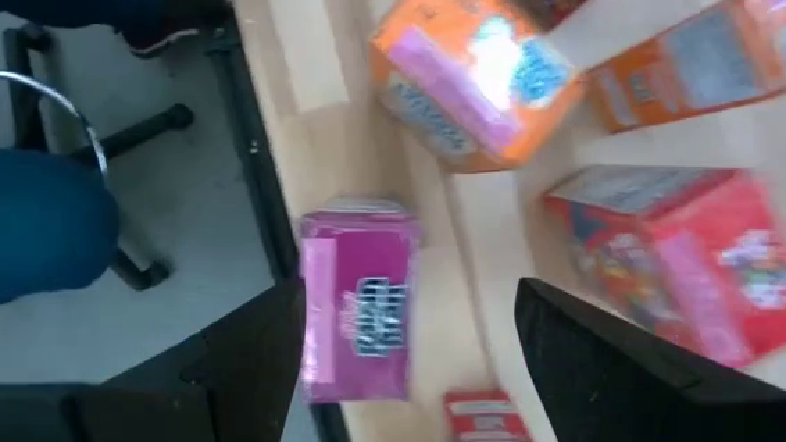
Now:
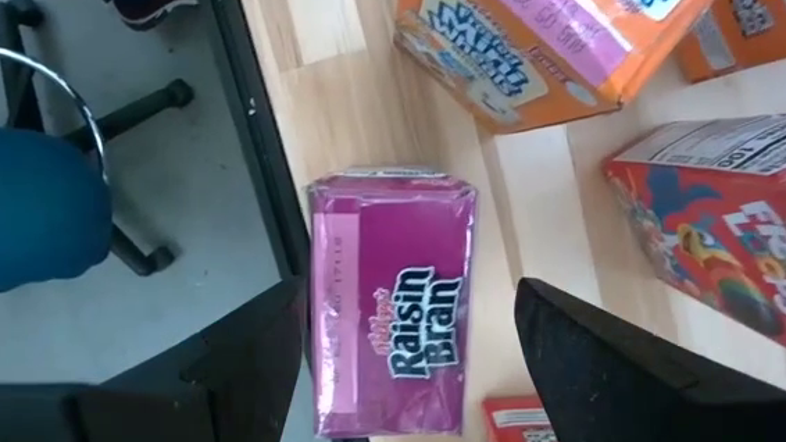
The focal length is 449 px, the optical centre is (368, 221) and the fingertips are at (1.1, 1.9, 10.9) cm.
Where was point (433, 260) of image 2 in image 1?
[387, 272]
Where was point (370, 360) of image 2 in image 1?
[341, 343]
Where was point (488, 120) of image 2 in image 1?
[445, 162]
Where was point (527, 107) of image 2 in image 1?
[469, 157]
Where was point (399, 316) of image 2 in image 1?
[361, 311]
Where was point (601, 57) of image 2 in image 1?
[500, 135]
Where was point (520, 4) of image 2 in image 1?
[446, 97]
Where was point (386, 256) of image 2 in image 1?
[353, 269]
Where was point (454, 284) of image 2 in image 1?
[402, 289]
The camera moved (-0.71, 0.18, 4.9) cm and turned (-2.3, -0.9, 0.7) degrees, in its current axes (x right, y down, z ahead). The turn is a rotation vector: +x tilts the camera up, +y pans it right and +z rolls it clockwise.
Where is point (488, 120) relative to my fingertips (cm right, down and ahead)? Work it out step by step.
In image 1: (445, 162)
Lens distortion: small
Corrected for the turn = (445, 162) rotated by (2.3, 0.9, -0.7) degrees = (452, 142)
Disparity in x = 452 - 488 = -36 px
Pixels from centre = 452 - 368 = 84 px
Depth = (focal length * move right - pixels from centre * move ahead) / disparity = (449 * (-0.71) - 84 * 4.9) / (-36) = (-318.79 - 411.6) / (-36) = -730.39 / (-36) = 20.3 cm
Right of the camera = (x - centre x) * depth / focal length = (488 - 368) * 20.3 / 449 = 5.4 cm
Down from the camera = (y - centre y) * depth / focal length = (120 - 221) * 20.3 / 449 = -4.6 cm
Offset = (right, down, depth) - fingertips = (5.4, -4.6, 20.3) - (1.1, 1.9, 10.9) = (4.3, -6.5, 9.4) cm
Between the fingers? no
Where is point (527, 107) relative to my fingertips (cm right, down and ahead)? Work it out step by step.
In image 1: (469, 157)
Lens distortion: small
Corrected for the turn = (469, 157) rotated by (2.3, 0.9, -0.7) degrees = (476, 137)
Disparity in x = 476 - 527 = -51 px
Pixels from centre = 476 - 368 = 108 px
Depth = (focal length * move right - pixels from centre * move ahead) / disparity = (449 * (-0.71) - 108 * 4.9) / (-51) = (-318.79 - 529.2) / (-51) = -847.99 / (-51) = 16.6 cm
Right of the camera = (x - centre x) * depth / focal length = (527 - 368) * 16.6 / 449 = 5.9 cm
Down from the camera = (y - centre y) * depth / focal length = (107 - 221) * 16.6 / 449 = -4.2 cm
Offset = (right, down, depth) - fingertips = (5.9, -4.2, 16.6) - (1.1, 1.9, 10.9) = (4.8, -6.1, 5.7) cm
Between the fingers? no
